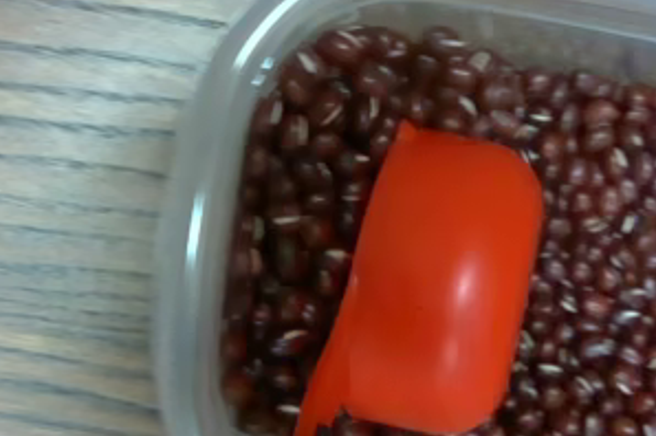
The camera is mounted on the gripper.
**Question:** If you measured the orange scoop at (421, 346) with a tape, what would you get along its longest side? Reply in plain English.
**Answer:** The estimate for the length of the orange scoop at (421, 346) is 55 millimetres.

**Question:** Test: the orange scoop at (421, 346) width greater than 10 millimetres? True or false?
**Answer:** true

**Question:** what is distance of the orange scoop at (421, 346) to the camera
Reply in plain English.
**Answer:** The orange scoop at (421, 346) lies at roughly 124 millimetres from the camera.

